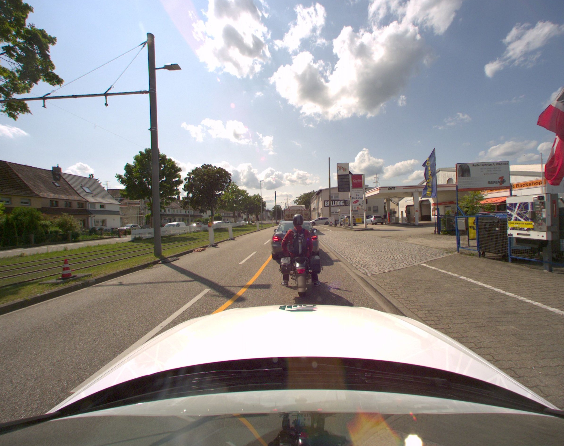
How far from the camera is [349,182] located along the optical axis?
983 inches

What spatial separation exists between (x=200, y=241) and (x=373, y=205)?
164 ft

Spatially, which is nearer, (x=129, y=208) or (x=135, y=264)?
(x=135, y=264)

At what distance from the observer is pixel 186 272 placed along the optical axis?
23.9ft

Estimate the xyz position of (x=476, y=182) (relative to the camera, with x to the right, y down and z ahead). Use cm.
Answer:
(705, -144, 782)

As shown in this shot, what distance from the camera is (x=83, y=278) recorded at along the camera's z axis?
6758 millimetres

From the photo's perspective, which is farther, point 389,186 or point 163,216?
point 163,216

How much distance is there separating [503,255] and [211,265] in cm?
926

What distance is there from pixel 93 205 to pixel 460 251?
49.2m

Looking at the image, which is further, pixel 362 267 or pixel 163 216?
pixel 163 216

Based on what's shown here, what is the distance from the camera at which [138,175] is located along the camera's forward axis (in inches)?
934

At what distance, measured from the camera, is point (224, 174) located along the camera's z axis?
42238 millimetres

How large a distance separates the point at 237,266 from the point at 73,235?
1060 inches

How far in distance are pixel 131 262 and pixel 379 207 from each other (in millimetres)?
58162

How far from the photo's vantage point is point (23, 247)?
2078 cm

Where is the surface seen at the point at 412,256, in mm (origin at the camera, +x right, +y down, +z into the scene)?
(4485, 1122, 7575)

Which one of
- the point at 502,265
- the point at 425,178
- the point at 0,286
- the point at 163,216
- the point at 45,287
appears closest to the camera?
the point at 502,265

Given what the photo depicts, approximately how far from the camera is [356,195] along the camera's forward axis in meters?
25.1

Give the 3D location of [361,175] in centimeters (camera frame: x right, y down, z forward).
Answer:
(900, -525, 2493)

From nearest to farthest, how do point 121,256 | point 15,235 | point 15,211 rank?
1. point 121,256
2. point 15,235
3. point 15,211

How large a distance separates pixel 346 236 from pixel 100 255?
594 inches

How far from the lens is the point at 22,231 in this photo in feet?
81.0

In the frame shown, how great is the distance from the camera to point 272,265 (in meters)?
7.66
